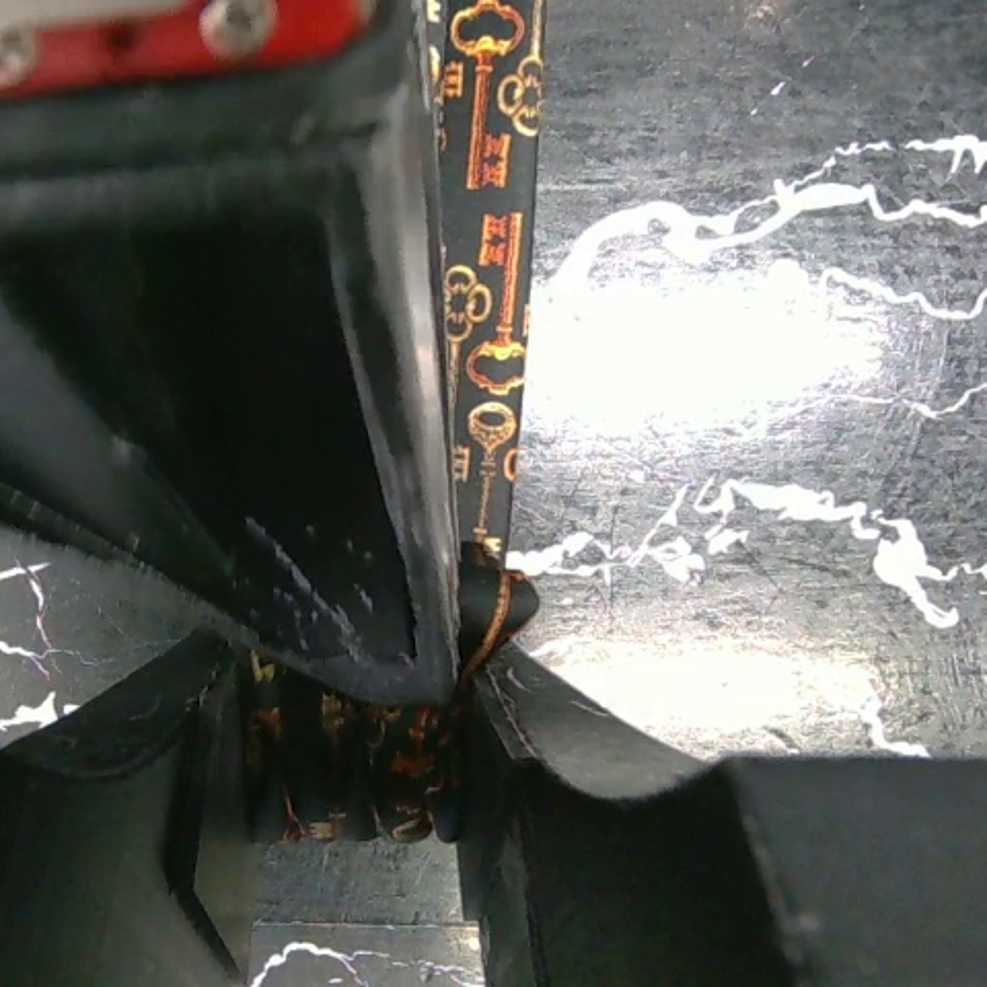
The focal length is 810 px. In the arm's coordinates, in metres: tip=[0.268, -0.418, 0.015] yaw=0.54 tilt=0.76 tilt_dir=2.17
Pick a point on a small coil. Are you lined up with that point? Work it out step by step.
Small coil: pixel (354, 765)
Spot straight below the gripper: (365, 604)
Gap right in the image ≈ 0.002 m
Gap up in the image ≈ -0.012 m
Image right, in the arm's axes = (cos(yaw), sin(yaw)) = (cos(0.54), sin(0.54)) = (0.858, 0.514)
Image up, in the arm's axes = (-sin(yaw), cos(yaw)) = (-0.514, 0.858)
Move = gap right × image right + gap up × image up = 0.002 × (0.858, 0.514) + (-0.012) × (-0.514, 0.858) = (0.008, -0.009) m
Goal = tip + move = (0.268, -0.418) + (0.008, -0.009) = (0.276, -0.427) m
Length of the move = √(0.008² + (-0.009)²) = 0.012 m
Lined up (within 0.02 m)? 0.012 < 0.02, so yes
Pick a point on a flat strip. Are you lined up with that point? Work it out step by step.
Flat strip: pixel (492, 206)
Spot straight below the gripper: (365, 604)
Gap right in the image ≈ 0.019 m
Gap up in the image ≈ 0.062 m
Image right, in the arm's axes = (cos(yaw), sin(yaw)) = (cos(0.54), sin(0.54)) = (0.858, 0.514)
Image up, in the arm's axes = (-sin(yaw), cos(yaw)) = (-0.514, 0.858)
Move = gap right × image right + gap up × image up = 0.019 × (0.858, 0.514) + 0.062 × (-0.514, 0.858) = (-0.016, 0.063) m
Goal = tip + move = (0.268, -0.418) + (-0.016, 0.063) = (0.252, -0.355) m
Length of the move = √((-0.016)² + 0.063²) = 0.065 m
Lined up (within 0.02 m)? 0.065 ≥ 0.02, so no
